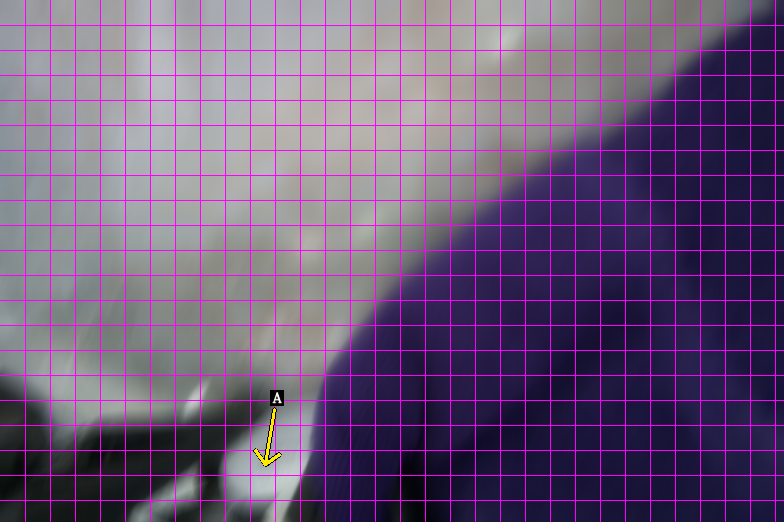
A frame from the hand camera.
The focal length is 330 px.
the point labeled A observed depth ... 12.4cm
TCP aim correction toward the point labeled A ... Left 4.0cm / down 2.7cm
